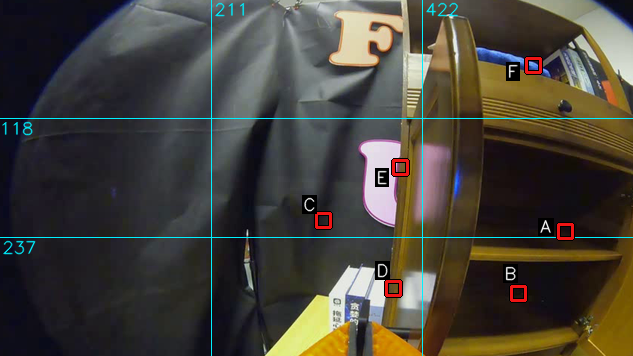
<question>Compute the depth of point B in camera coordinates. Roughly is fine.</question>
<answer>Measured from the camera, point B is 465 mm away.</answer>
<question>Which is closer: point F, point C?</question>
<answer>Weighing point F against point C for camera distance, the nearer is point F.</answer>
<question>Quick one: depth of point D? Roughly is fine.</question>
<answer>Along the camera's viewing axis, point D is 334 mm out.</answer>
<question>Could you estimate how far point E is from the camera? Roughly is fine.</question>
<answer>Point E is at a depth of 343 mm.</answer>
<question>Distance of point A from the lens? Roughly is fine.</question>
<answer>The picture puts point A at a depth of 358 mm.</answer>
